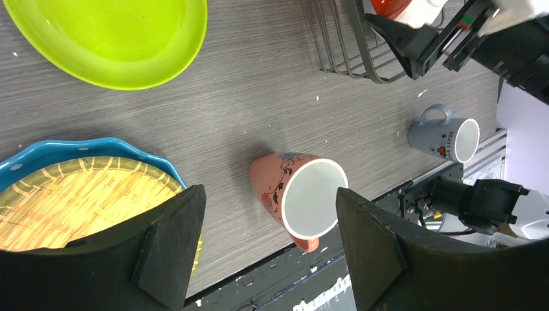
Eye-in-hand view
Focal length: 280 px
Q: Which way does the lime-green plate near (x=124, y=43) travel if it's shoved inward, toward the photo's middle, left or right?
A: Right.
Q: If you stood where the camera is, facing the same way, which way, left or right, would you turn your head to look straight at the lime-green plate near (x=124, y=43)?
A: Left.
